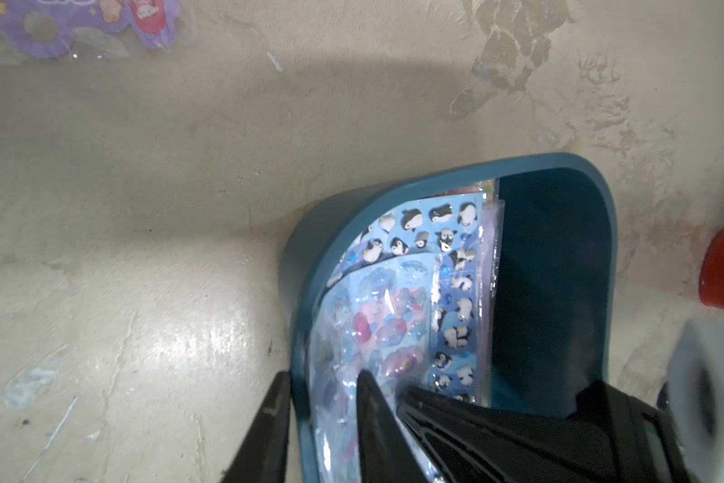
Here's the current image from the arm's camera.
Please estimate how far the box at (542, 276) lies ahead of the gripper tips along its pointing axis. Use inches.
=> 3.1 inches in the pointing direction.
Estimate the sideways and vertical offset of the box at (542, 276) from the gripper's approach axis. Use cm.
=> Shift 12.5 centimeters right and 2.3 centimeters down.
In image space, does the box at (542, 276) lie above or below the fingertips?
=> In the image, the box at (542, 276) is above the fingertips.
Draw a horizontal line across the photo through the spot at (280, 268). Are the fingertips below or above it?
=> In the photo, the fingertips are below the spot at (280, 268).
